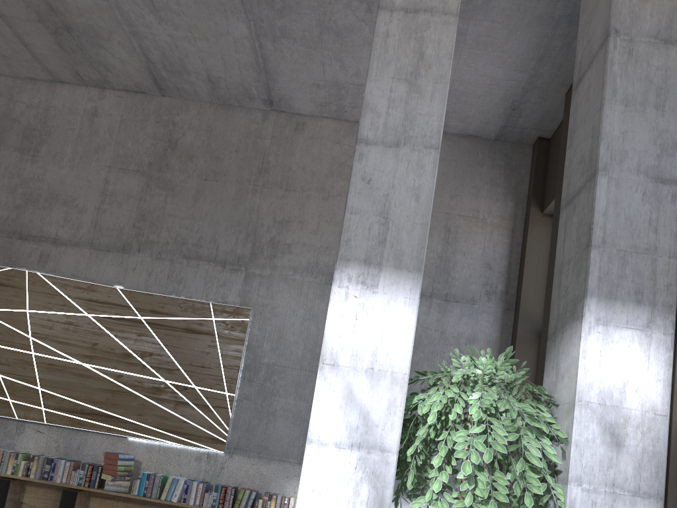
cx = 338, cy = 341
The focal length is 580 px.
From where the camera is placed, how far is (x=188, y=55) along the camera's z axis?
18.9ft

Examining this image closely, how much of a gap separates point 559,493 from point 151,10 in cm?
524

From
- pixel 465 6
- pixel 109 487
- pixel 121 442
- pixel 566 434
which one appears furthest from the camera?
pixel 121 442

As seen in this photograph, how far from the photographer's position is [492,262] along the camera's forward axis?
6.18 metres

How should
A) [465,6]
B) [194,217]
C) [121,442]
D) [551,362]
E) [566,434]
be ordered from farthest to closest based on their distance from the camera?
[194,217] → [121,442] → [465,6] → [551,362] → [566,434]

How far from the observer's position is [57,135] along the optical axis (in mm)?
6556

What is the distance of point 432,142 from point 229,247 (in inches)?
152

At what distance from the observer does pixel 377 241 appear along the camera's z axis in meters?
2.70

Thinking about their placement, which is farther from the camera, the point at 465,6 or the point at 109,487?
the point at 109,487

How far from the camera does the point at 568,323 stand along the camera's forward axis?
9.20 feet

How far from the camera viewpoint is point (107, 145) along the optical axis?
6.52 metres

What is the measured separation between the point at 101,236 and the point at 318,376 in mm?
4684

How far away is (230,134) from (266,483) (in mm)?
3837

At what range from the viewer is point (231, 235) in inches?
248

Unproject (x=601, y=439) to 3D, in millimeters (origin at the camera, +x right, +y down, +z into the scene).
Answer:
(1144, 426, 2517)

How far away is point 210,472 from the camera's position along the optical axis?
19.3 feet

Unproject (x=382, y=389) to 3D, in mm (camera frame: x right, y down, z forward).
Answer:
(196, 213, 2582)

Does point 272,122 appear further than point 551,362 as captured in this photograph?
Yes

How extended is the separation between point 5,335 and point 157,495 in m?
2.27

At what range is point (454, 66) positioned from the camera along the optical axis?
17.4ft

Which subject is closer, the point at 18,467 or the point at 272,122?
the point at 18,467

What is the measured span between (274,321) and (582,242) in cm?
383

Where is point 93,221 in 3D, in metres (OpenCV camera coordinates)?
(-2.69, -1.32, 6.37)
